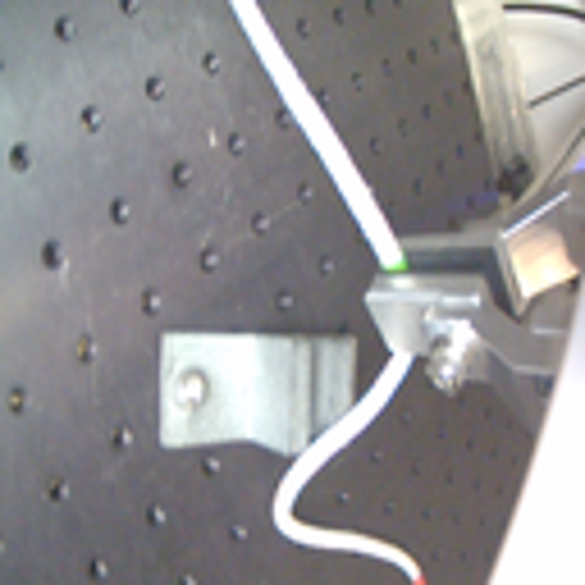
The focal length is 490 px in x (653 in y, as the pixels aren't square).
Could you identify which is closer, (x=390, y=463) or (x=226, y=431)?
(x=226, y=431)

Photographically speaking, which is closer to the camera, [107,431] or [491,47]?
[107,431]

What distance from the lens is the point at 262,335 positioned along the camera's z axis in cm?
18.0

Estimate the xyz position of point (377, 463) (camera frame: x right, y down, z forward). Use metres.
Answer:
(0.042, 0.060, 0.226)

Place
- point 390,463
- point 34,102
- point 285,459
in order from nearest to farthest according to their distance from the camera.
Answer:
point 34,102, point 285,459, point 390,463

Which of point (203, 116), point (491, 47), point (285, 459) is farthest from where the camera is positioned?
point (491, 47)

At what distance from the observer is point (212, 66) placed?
17.6 centimetres

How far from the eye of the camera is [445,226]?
0.865 feet

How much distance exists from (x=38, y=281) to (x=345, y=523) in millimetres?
151

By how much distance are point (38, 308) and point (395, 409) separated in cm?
16.6

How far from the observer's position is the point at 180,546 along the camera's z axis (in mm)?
165

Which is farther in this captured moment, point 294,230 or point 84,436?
point 294,230

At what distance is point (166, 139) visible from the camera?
0.537ft

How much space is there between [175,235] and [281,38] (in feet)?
0.263

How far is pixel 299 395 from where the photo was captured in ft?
0.553

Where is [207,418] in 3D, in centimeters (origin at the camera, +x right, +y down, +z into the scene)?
(-2.9, 3.3, 17.2)

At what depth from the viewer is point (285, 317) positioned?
0.195 m

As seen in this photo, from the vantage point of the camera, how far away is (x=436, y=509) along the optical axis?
256 mm

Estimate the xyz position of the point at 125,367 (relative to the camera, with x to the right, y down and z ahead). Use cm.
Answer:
(-5.4, 1.8, 15.5)

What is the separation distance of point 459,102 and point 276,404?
0.191 meters

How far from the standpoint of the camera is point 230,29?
0.590 ft

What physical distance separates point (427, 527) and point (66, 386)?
7.77 inches

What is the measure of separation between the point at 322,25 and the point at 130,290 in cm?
12.6
